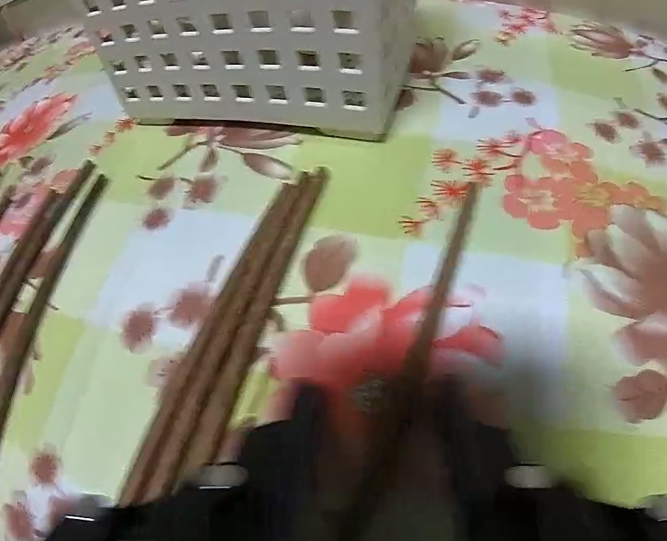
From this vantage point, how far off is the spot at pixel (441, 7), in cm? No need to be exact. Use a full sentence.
The spot at pixel (441, 7) sits 26 cm from the camera.
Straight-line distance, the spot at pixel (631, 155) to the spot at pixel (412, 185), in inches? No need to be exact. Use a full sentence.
The spot at pixel (631, 155) and the spot at pixel (412, 185) sit about 4 in from each other.
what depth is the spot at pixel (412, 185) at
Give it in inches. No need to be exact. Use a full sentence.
The camera is separated from the spot at pixel (412, 185) by 7 in.
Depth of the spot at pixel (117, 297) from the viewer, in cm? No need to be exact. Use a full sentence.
Seen from the camera, the spot at pixel (117, 297) lies at a depth of 16 cm.
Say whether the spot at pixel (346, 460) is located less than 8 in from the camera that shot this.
Yep.
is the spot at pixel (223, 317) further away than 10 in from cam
Nope.
